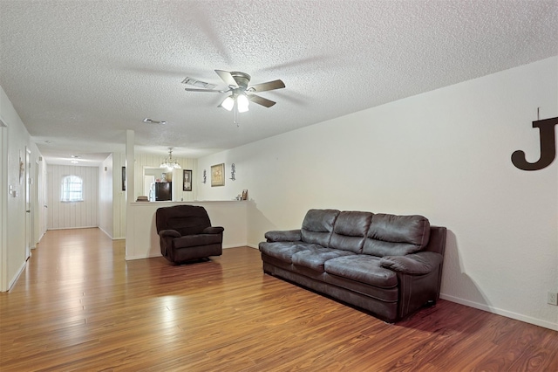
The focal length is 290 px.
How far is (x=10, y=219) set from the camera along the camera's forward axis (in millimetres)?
3686

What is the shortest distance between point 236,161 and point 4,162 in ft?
14.6

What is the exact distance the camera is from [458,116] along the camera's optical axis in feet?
10.5

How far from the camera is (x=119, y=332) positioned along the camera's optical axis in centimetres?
250

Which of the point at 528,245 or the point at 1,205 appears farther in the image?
the point at 1,205

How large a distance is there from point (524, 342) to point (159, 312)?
3.22 metres

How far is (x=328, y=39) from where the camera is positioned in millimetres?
2316

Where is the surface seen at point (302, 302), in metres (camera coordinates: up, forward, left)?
(-1.27, 3.20, -0.25)

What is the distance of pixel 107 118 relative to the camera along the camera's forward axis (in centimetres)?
457

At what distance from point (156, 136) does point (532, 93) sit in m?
5.97

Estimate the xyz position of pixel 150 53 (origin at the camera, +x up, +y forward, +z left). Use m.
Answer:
(1.14, 2.52, 1.11)

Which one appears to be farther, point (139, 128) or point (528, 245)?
point (139, 128)

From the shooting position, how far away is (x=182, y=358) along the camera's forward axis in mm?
2107

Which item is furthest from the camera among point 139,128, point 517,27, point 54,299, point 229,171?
point 229,171

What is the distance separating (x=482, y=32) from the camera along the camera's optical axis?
2225mm

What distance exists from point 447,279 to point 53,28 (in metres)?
4.30

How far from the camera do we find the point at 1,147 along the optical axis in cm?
345

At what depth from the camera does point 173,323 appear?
2676 mm

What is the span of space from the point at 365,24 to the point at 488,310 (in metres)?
2.97

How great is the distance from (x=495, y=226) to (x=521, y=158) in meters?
0.70

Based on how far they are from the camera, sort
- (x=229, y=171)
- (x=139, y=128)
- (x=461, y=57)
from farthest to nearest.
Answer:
(x=229, y=171), (x=139, y=128), (x=461, y=57)

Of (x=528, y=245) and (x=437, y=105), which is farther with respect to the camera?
(x=437, y=105)

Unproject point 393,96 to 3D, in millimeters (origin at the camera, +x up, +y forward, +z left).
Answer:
(1118, 3658, -1434)
